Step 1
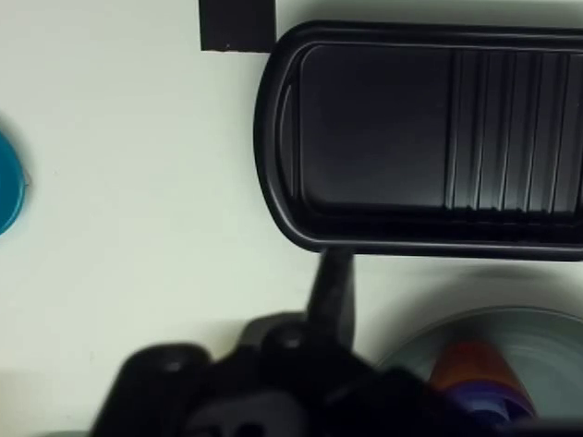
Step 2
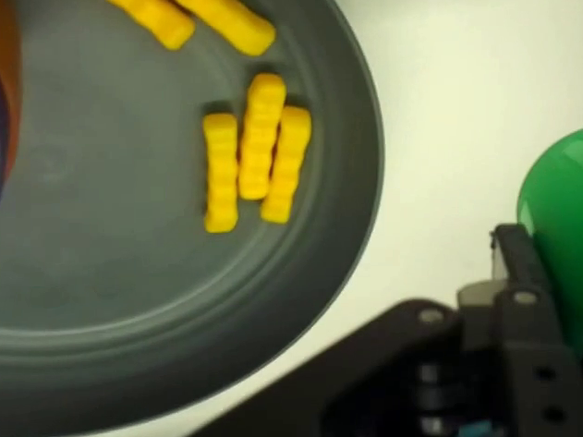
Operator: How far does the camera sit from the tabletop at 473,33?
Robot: Looks like 27.9 cm.
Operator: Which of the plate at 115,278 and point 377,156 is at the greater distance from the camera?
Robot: The plate at 115,278, it's more distant.
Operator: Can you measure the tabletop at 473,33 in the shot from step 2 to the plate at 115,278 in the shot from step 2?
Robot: Approximately 19.1 cm.
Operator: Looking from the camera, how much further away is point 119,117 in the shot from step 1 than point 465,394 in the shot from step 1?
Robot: It's 7.4 cm farther away.
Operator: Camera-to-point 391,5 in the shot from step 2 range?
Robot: Roughly 26.7 cm from the viewpoint.
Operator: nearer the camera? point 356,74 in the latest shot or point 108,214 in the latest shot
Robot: Point 356,74 in the latest shot is in front.
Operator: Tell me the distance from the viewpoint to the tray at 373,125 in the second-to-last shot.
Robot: Approximately 45.7 cm.
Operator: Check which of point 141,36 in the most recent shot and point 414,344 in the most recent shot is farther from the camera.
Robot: Point 141,36 in the most recent shot is further.
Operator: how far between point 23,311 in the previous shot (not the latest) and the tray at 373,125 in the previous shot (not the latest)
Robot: approx 30.5 cm
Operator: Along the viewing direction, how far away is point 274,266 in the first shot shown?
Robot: Depth: 51.1 cm.
